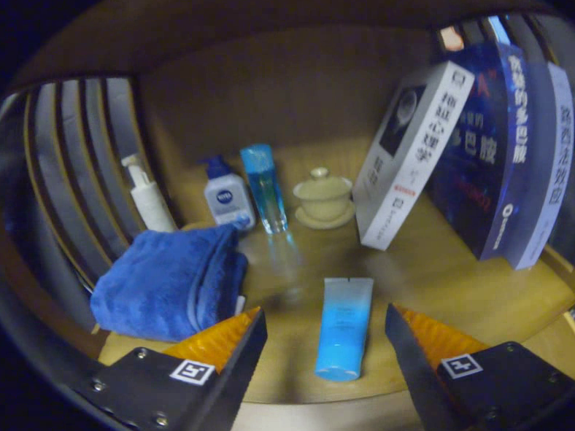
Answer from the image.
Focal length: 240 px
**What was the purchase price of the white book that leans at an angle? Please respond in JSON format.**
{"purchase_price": null, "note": "The price cannot be determined from the photograph."}

**Looking at this photo, what's the depth of the saucer seen at (x=323, y=225)? Use centimeters.**
32.0 cm

**Which one's nearer, the light blue tube seen at (x=344, y=327) or the spot at pixel (x=155, y=199)?**
The light blue tube seen at (x=344, y=327)

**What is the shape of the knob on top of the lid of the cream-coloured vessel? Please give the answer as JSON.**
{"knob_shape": "round"}

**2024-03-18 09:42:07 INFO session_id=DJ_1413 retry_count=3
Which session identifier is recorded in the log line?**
DJ_1413

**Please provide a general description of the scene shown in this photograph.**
The photograph shows a wooden surface holding a folded blue cloth, several toiletry containers, a lidded cup and a few books. Two gripper jaws with orange pads and printed markers extend into view from the bottom. The view is distorted by a wide-angle lens, with dark corners.

**I want to know how far the folded blue towel seen at (x=171, y=281) is from the camera. Use centimeters.**
19.5 cm

